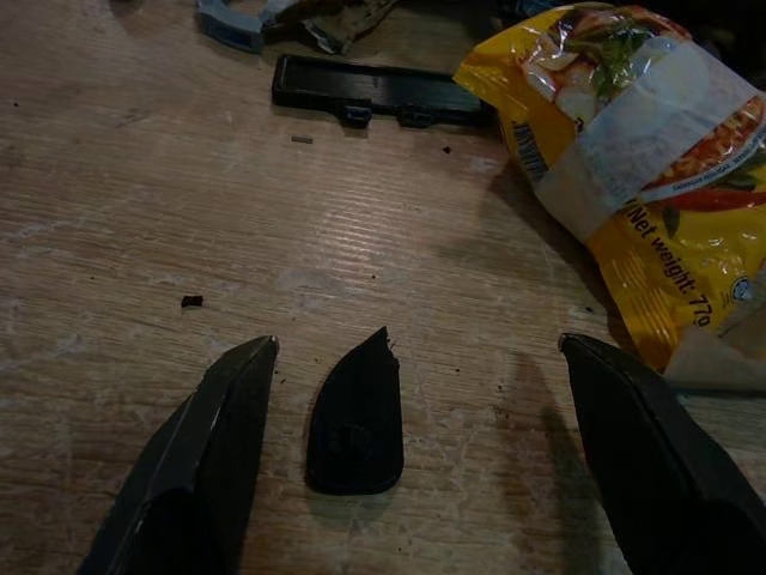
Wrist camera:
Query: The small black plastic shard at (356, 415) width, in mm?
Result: 19 millimeters
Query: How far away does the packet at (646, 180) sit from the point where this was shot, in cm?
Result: 12.7 centimeters
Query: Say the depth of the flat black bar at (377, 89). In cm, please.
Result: 18.9 centimeters
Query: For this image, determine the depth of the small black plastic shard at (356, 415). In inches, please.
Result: 4.2 inches
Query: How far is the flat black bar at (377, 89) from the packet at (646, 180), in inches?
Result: 4.2 inches
